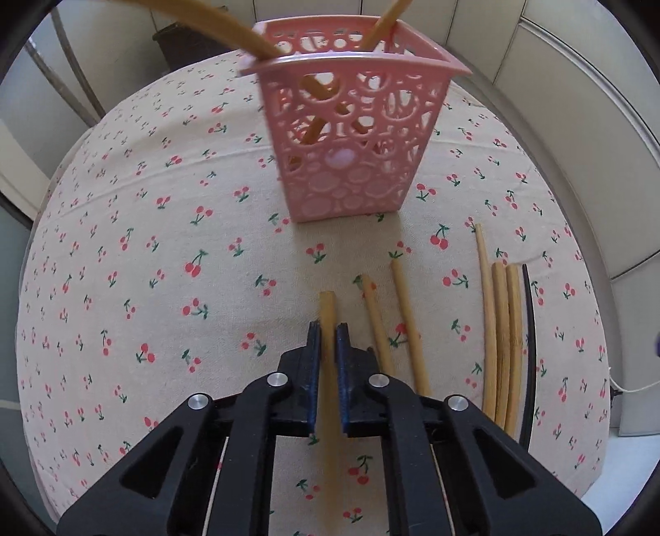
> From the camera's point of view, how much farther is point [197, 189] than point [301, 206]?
1.1 inches
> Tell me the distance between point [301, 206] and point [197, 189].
3.5 inches
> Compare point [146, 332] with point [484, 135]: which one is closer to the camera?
Point [146, 332]
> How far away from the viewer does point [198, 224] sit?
5.9 inches
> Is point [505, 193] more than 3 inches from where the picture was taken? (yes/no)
Yes
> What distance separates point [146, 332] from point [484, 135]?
12.8 inches
